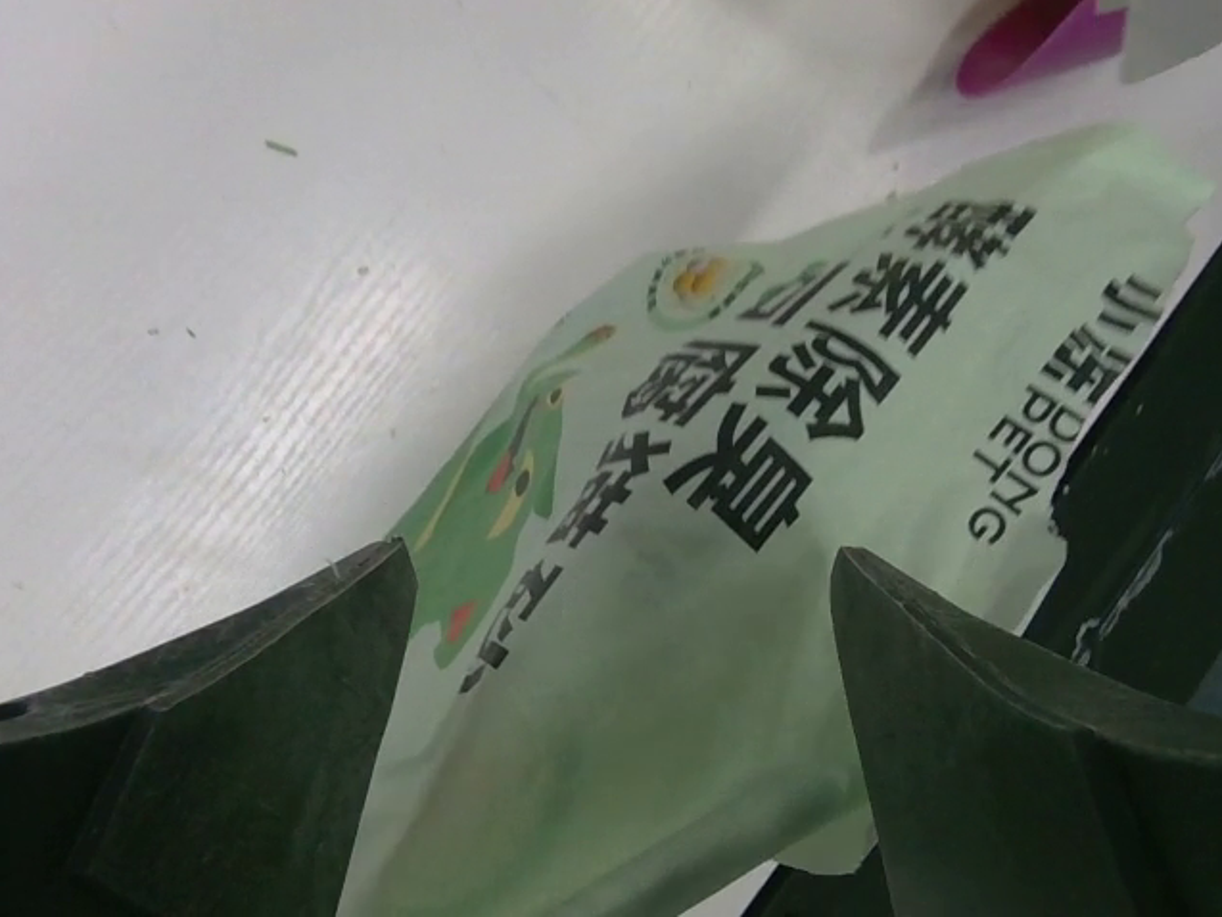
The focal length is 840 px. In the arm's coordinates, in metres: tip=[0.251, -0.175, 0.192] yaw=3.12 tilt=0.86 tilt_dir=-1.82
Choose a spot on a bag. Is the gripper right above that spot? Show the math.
Bag: pixel (810, 394)
Going straight down, the gripper lands at: (623, 558)
Error right in the picture: about 0.038 m
Error up in the picture: about 0.030 m
Picture right, in the arm's axes = (cos(yaw), sin(yaw)) = (cos(3.12), sin(3.12)) = (-1.000, 0.022)
Picture up, in the arm's axes = (-sin(yaw), cos(yaw)) = (-0.022, -1.000)
Move = error right * picture right + error up * picture up = 0.038 * (-1.000, 0.022) + 0.030 * (-0.022, -1.000) = (-0.039, -0.029) m
Goal = tip + move = (0.251, -0.175) + (-0.039, -0.029) = (0.212, -0.204) m
Distance to move = sqrt((-0.039)^2 + (-0.029)^2) = 0.049 m
Lined up (within 0.02 m)? 0.049 >= 0.02, so no
